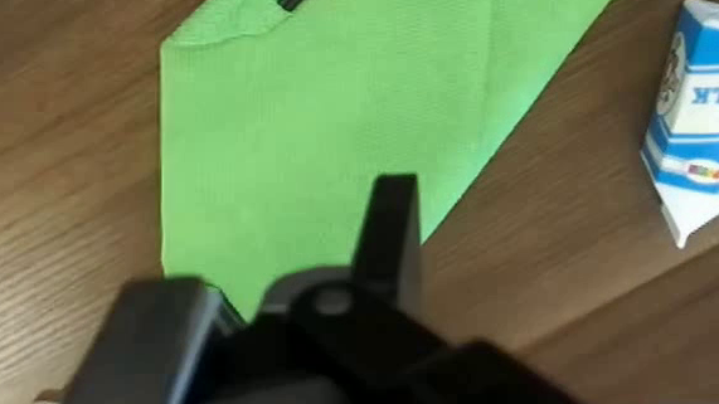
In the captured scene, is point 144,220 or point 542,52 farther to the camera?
point 144,220

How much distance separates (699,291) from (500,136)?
0.136m

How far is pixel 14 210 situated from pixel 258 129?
0.406 feet

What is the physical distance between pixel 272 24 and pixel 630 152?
176 millimetres

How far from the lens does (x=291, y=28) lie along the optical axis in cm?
41.8

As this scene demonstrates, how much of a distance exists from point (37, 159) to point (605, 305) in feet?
0.921

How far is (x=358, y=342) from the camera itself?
109 millimetres

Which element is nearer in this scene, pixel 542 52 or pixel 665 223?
pixel 542 52

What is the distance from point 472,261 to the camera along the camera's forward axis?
0.461 m

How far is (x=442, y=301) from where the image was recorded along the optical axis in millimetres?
472

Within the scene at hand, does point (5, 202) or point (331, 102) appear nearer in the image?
point (331, 102)

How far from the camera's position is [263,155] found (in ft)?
1.457

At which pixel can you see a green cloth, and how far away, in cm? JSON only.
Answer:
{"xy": [341, 39], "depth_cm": 41.7}

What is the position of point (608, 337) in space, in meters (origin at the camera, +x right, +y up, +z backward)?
(0.128, -0.071, -0.472)

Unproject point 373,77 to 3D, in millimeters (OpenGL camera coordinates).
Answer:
(6, 57, -422)

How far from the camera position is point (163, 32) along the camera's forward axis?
1.399 ft

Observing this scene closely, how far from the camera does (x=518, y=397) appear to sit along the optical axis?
9.0 centimetres

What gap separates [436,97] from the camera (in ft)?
1.377
